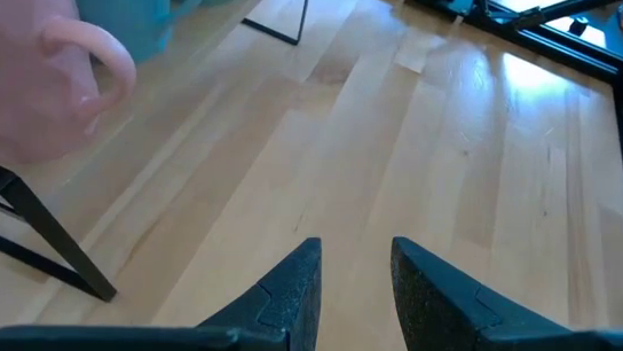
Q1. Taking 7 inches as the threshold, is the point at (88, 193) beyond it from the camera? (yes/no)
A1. yes

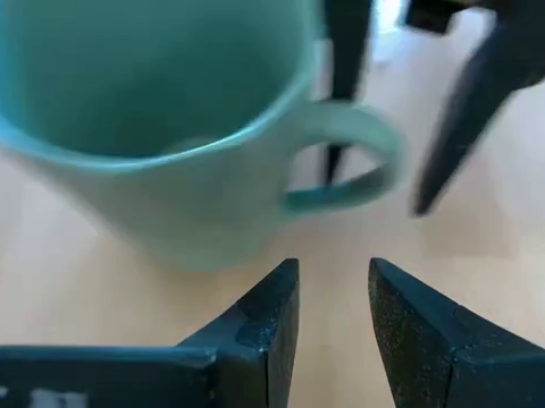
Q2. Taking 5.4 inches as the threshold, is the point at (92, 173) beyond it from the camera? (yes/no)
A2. no

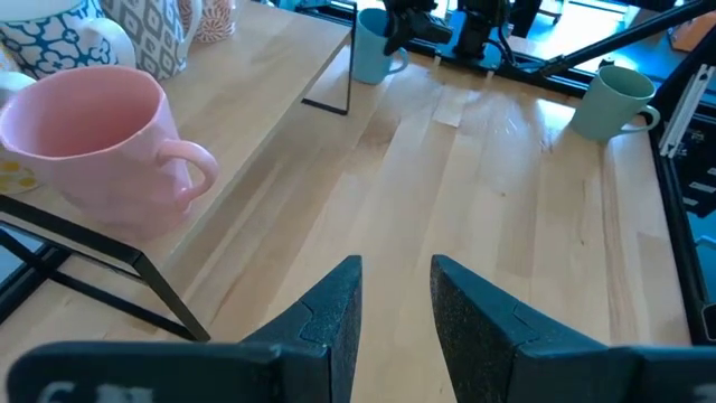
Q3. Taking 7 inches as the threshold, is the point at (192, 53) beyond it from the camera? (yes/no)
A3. yes

